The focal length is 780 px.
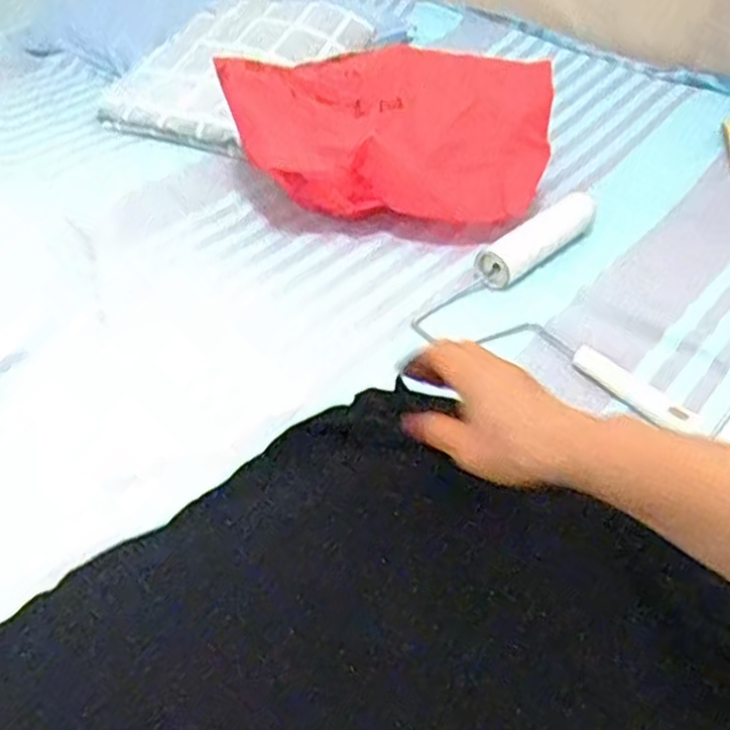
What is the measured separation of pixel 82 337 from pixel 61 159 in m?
0.403

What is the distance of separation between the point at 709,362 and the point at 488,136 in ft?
1.084

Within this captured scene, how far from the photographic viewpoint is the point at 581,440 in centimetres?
42.4

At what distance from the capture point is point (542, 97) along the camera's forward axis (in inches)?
33.20

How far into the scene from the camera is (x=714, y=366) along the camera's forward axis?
2.208ft

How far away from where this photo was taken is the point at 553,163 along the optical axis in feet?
4.818

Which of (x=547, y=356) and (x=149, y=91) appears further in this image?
(x=149, y=91)

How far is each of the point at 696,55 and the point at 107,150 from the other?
3.278 feet

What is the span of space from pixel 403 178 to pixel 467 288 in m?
0.136

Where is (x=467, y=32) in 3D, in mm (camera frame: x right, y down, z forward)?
(178, -577, 1344)

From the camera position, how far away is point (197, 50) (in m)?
1.075

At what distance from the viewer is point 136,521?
0.584 m

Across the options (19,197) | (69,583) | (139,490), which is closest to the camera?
(69,583)

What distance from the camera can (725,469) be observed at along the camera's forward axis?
0.381 m

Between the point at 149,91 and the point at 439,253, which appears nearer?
the point at 439,253

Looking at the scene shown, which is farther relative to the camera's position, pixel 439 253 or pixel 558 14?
pixel 558 14

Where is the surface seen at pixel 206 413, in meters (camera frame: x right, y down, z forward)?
(-0.137, 0.042, 0.670)

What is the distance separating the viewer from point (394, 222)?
32.65 inches

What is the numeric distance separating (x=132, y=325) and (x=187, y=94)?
1.454ft

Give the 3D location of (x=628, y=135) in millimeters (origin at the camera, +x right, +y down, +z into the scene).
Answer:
(445, -388, 1309)

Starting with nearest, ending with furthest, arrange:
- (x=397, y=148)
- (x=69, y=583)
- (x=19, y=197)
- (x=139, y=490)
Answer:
(x=69, y=583) → (x=139, y=490) → (x=397, y=148) → (x=19, y=197)

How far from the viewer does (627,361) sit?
71.6 cm

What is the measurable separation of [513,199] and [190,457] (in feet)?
1.463
